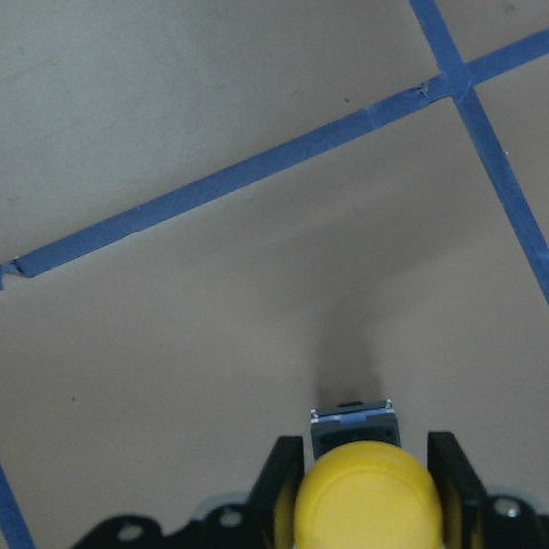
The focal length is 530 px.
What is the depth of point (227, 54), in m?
0.224
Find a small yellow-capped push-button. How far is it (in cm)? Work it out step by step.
Pixel: (367, 494)
Opposite edges: (297, 495), (437, 495)
Apparent size = 437 - 297 = 140 px
Real size ≈ 3.7 cm
Depth = focal length × real size / apparent size = 530 × 3.7 / 140 = 14.0 cm
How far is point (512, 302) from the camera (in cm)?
21.9
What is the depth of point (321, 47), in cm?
22.4
